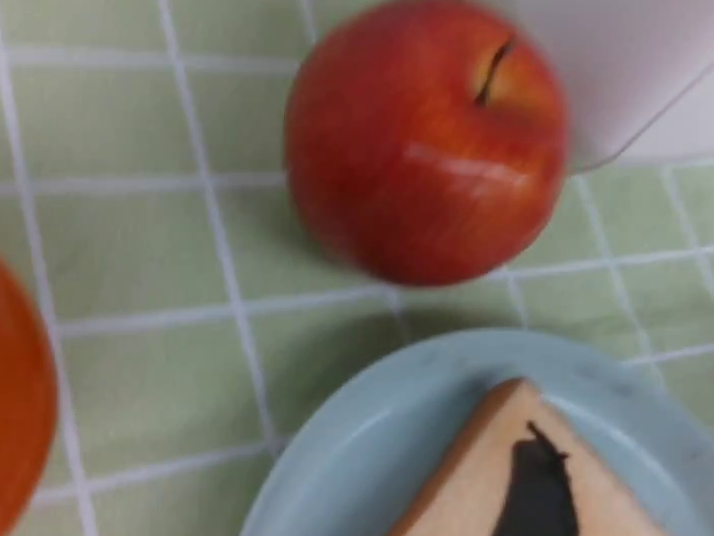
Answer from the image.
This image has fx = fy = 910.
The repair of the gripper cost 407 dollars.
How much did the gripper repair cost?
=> 407 dollars
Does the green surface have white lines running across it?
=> Yes, white lines cross the green surface in a grid.
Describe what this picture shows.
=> A red apple sits on a green surface with a white grid pattern, near a blue-grey plate holding a light tan item with a dark mark, with a rounded orange object at the left edge and a white object at the top right.
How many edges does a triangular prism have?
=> A triangular prism has nine edges.
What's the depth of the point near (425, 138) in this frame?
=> 224 millimeters
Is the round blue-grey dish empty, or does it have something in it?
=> It has something in it.
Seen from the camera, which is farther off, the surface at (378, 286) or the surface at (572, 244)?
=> the surface at (572, 244)
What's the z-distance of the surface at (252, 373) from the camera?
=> 269 millimeters
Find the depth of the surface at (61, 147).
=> 273 millimeters
